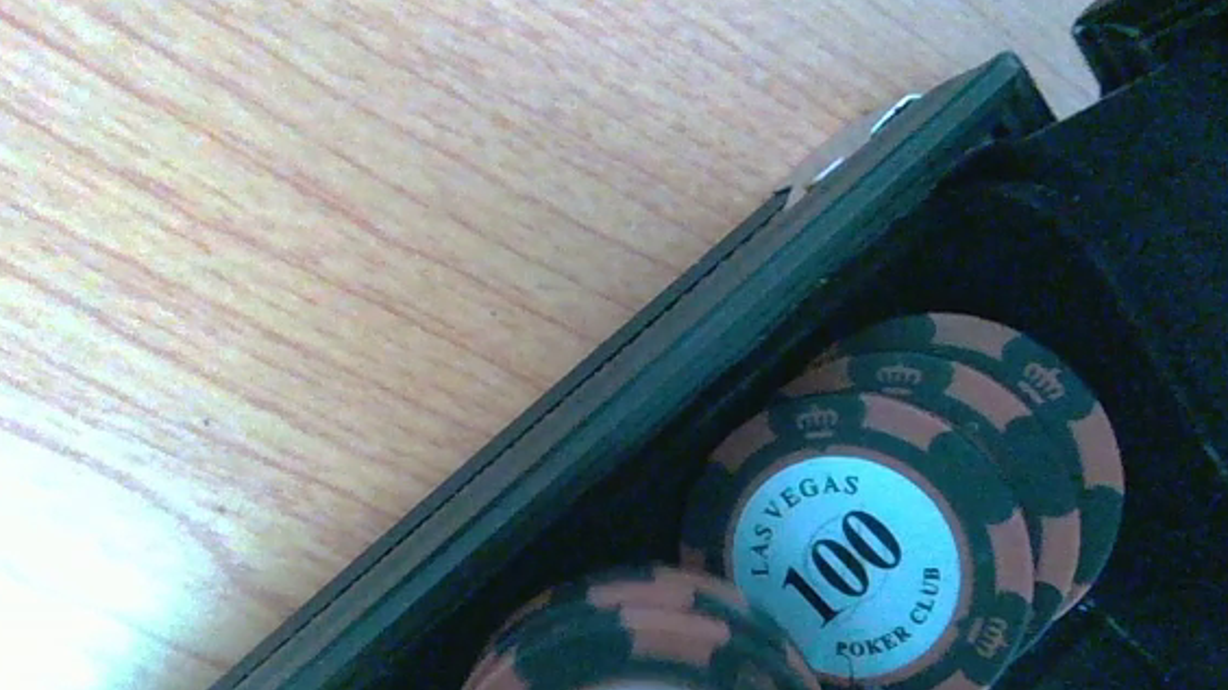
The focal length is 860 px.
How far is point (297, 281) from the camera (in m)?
0.100
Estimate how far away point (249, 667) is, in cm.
10.2
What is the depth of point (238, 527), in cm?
10.2
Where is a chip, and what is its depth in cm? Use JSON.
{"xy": [858, 516], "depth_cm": 9.5}
